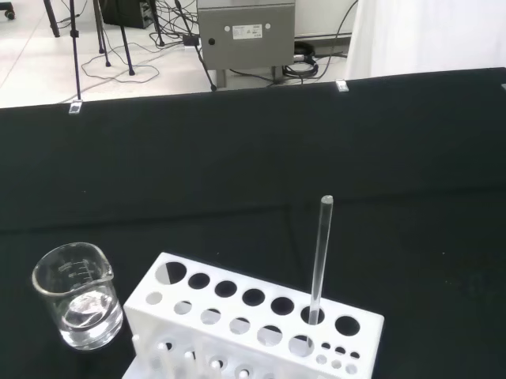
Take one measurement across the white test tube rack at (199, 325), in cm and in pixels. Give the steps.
Actual span ≈ 23.6 cm
Edges: (126, 315), (382, 315)
Apparent span = 382 - 126 = 256 px
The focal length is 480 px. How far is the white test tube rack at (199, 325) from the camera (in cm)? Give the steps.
Depth = focal length * actual span / apparent span = 480 * 23.6 / 256 = 44.2 cm
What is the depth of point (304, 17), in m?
2.529
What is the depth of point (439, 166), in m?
0.733
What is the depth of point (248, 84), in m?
2.511
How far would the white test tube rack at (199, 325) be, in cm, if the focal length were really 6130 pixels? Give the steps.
Depth = focal length * actual span / apparent span = 6130 * 23.6 / 256 = 565.1 cm
